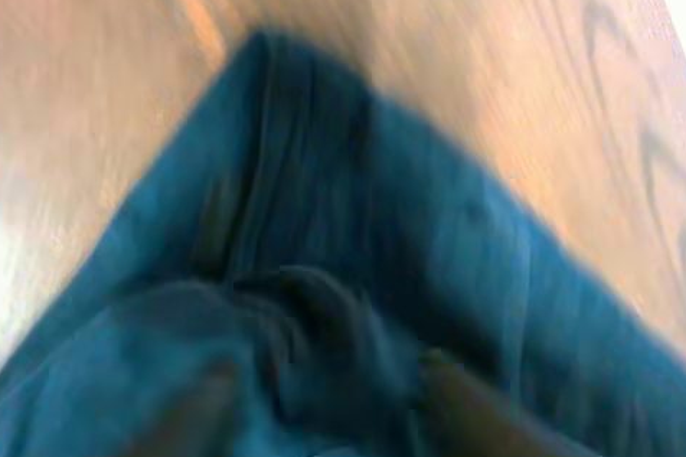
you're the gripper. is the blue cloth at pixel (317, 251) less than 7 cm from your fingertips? no
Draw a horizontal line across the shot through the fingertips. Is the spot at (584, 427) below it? yes
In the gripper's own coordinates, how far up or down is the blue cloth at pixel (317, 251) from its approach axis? down 4.1 cm
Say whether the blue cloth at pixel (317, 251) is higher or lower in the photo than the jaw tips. higher
